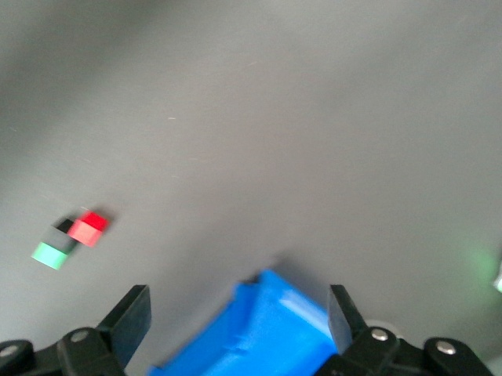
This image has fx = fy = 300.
Question: Give the depth of the green cube at [45, 254] relative to the camera.
Answer: 495 mm.

Question: Determine the physical width of the red cube at [88, 229].
Answer: 44 mm.

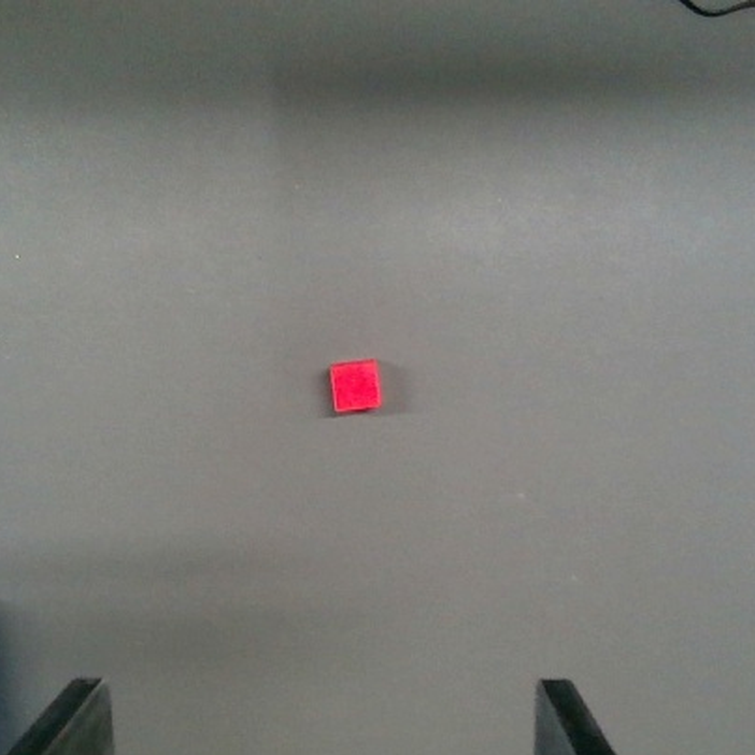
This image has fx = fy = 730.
Question: Give the depth of the red cube at [354, 378] relative to the camera.
Answer: 583 mm.

